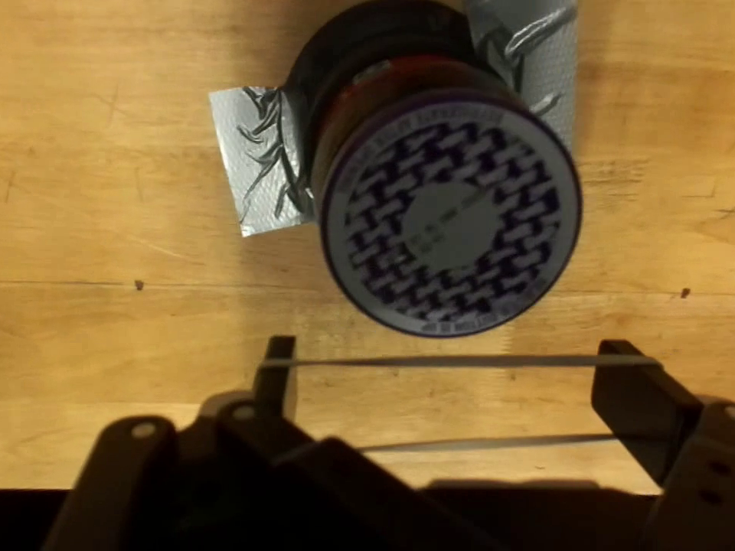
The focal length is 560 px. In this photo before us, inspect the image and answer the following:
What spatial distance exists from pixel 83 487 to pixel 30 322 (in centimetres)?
24.4

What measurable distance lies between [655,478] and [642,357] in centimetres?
2.9

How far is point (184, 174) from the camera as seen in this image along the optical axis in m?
0.26

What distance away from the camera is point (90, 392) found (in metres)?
0.32

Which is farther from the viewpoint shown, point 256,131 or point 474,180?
point 256,131

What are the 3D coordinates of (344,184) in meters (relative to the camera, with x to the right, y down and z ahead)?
(-0.006, -0.022, 0.134)

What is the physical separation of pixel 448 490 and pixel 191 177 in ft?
0.69

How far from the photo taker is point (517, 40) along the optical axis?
24.5 centimetres

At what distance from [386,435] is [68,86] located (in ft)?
0.82

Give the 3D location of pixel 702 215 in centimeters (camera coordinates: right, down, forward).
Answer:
(16.5, -3.0, 28.6)

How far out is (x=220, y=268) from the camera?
0.937 feet

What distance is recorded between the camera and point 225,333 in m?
0.30

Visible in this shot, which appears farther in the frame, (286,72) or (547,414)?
(547,414)

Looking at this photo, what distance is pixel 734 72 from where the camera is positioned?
258 millimetres

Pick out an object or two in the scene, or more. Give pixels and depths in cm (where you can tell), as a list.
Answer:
- rubber band (439, 362)
- printed lid (452, 219): 13.9 cm

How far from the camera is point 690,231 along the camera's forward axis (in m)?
0.29

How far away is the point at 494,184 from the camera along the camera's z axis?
13.5 cm

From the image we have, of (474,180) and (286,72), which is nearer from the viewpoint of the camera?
(474,180)
